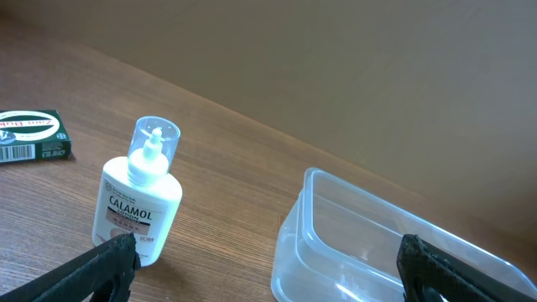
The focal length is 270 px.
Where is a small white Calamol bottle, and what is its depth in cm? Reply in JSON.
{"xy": [140, 192], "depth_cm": 19.4}
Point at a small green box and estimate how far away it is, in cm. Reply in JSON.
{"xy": [34, 137], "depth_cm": 27.6}
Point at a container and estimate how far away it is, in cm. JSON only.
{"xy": [344, 229], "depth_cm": 36.7}
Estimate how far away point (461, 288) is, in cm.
6.4
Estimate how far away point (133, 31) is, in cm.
53.5
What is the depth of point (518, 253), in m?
0.661
